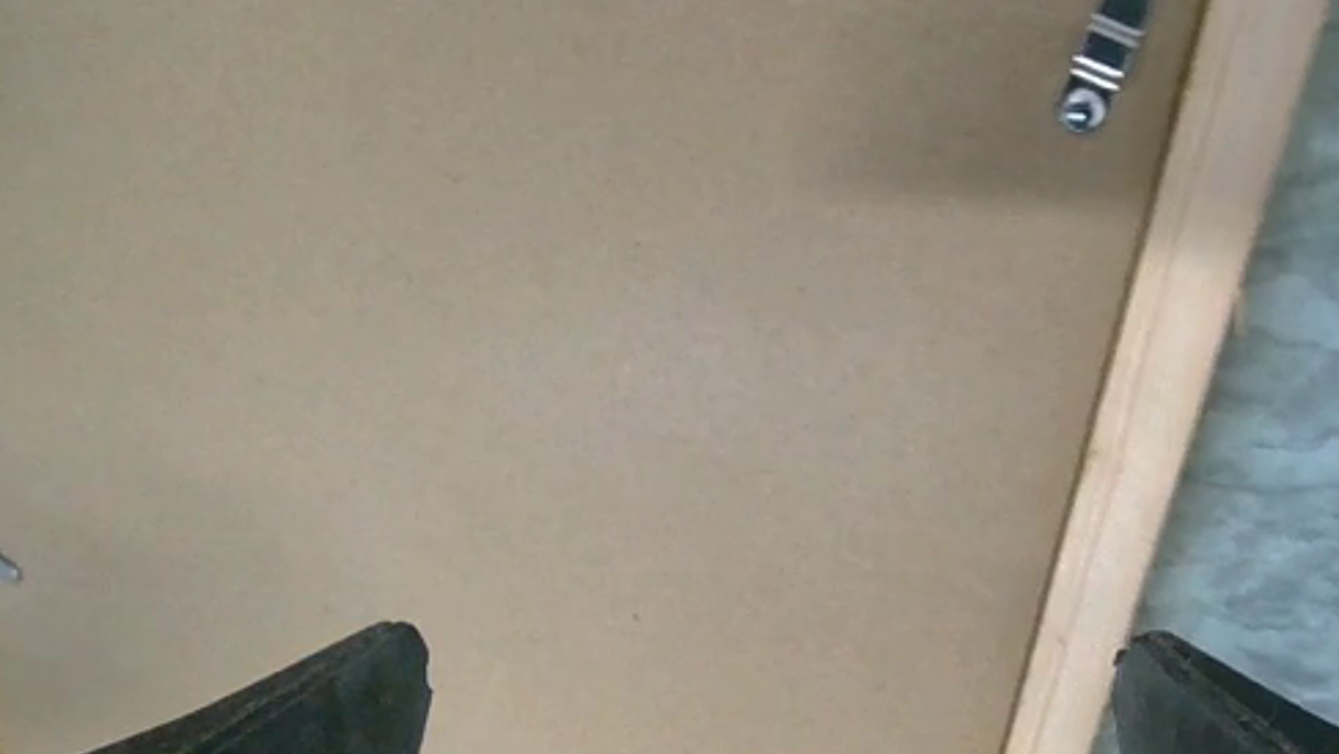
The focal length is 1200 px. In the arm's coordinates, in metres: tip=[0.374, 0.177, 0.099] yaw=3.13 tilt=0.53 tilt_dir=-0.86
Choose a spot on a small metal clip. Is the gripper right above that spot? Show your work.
Small metal clip: pixel (1123, 17)
Spot straight below the gripper: (961, 398)
Gap right in the image ≈ 0.022 m
Gap up in the image ≈ 0.066 m
Image right, in the arm's axes = (cos(yaw), sin(yaw)) = (cos(3.13), sin(3.13)) = (-1.000, 0.012)
Image up, in the arm's axes = (-sin(yaw), cos(yaw)) = (-0.012, -1.000)
Move = gap right · image right + gap up · image up = 0.022 · (-1.000, 0.012) + 0.066 · (-0.012, -1.000) = (-0.023, -0.066) m
New position = tip + move = (0.374, 0.177) + (-0.023, -0.066) = (0.351, 0.111) m
Length of the move = √((-0.023)² + (-0.066)²) = 0.070 m
Lined up (within 0.02 m)? 0.070 ≥ 0.02, so no
